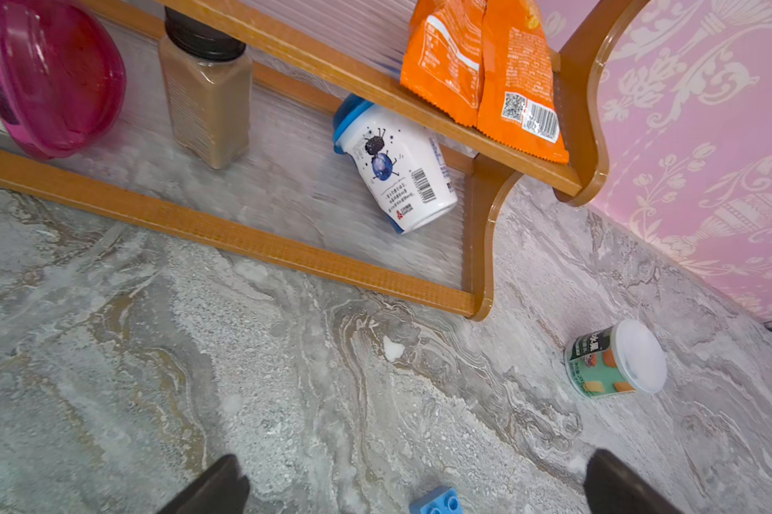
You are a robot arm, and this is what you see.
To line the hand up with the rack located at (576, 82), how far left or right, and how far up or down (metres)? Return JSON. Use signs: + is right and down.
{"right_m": 0.126, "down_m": -0.085}

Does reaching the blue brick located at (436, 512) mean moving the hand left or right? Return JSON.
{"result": "right"}

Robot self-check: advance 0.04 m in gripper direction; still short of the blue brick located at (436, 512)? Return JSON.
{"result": true}

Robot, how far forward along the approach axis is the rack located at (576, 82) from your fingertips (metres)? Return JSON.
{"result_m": 0.249}

